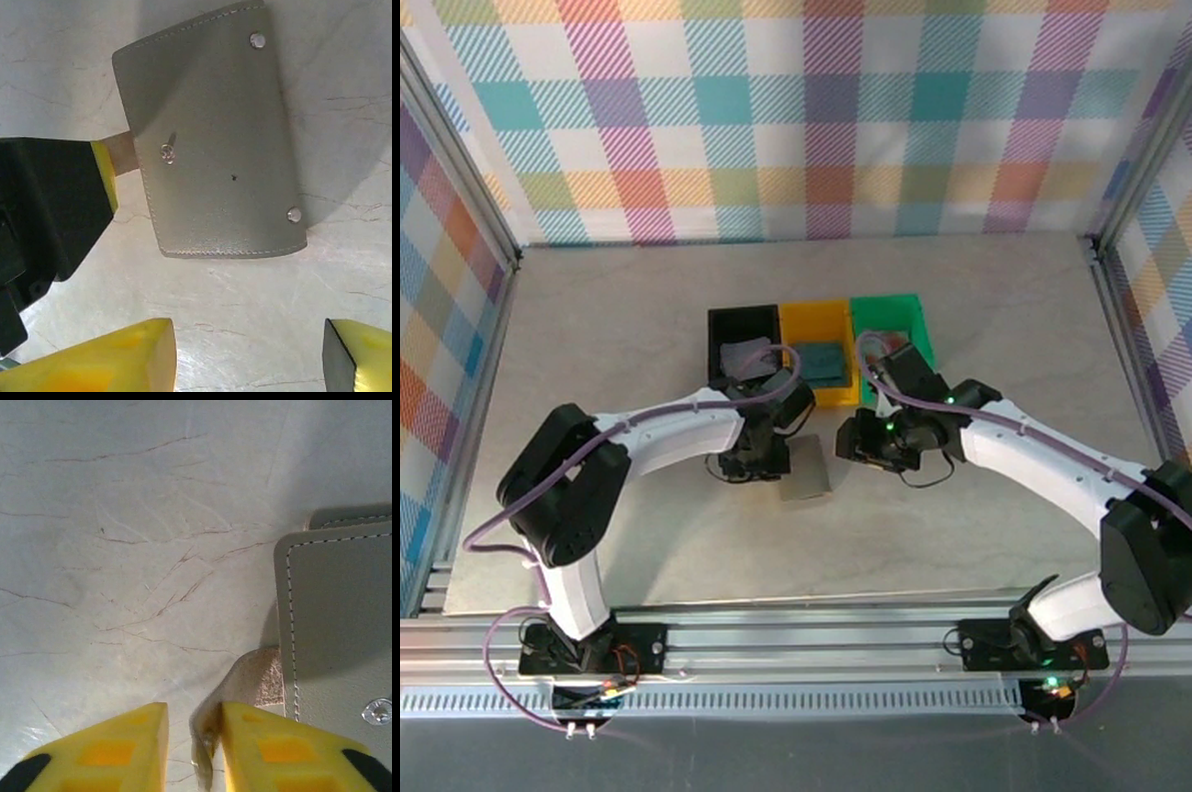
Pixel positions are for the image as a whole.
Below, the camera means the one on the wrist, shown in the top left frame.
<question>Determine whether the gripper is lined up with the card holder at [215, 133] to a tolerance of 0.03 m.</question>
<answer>Yep.</answer>
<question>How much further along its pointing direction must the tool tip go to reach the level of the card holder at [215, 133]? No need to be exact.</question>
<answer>0.11 m.</answer>
